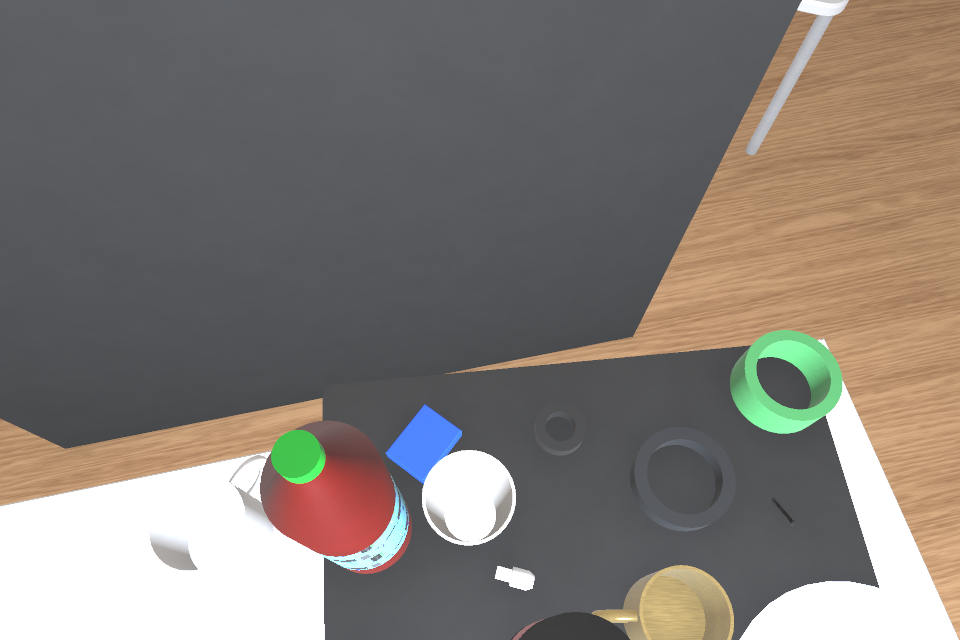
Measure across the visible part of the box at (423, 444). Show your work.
True size: about 6.6 cm
Opposite edges: (404, 468), (444, 418)
Size in the image = sqrt((444 - 404)^2 + (468 - 418)^2) = 64 px
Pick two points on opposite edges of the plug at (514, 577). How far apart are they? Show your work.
True size: about 3.6 cm
Opposite edges: (496, 572), (533, 582)
Size in the image = sqrt((533 - 496)^2 + (582 - 572)^2) = 38 px
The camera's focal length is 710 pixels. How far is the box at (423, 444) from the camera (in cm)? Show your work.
Depth = focal length * true size / size in the image = 710 * 6.6 / 64 = 73.2 cm
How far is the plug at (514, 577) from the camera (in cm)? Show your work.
Depth = focal length * true size / size in the image = 710 * 3.6 / 38 = 67.3 cm
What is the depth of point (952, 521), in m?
1.400
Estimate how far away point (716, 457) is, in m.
0.720
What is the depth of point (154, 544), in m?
0.624
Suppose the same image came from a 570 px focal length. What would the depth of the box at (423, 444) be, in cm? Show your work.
Depth = focal length * true size / size in the image = 570 * 6.6 / 64 = 58.8 cm
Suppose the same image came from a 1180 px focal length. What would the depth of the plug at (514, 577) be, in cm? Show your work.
Depth = focal length * true size / size in the image = 1180 * 3.6 / 38 = 111.8 cm
